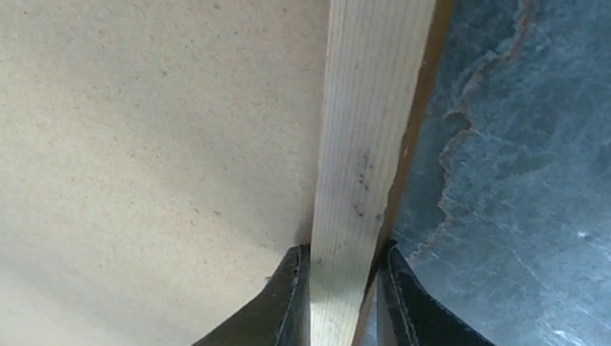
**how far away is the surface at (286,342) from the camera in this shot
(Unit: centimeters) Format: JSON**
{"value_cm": 8.4}

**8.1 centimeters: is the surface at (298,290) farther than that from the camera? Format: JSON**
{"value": true}

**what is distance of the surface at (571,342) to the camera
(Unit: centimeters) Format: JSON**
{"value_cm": 14.7}

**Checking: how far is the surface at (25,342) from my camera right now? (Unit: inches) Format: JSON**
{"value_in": 15.1}

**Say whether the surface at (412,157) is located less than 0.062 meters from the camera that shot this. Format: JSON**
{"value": false}

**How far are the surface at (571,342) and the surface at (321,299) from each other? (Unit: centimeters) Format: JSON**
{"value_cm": 7.2}

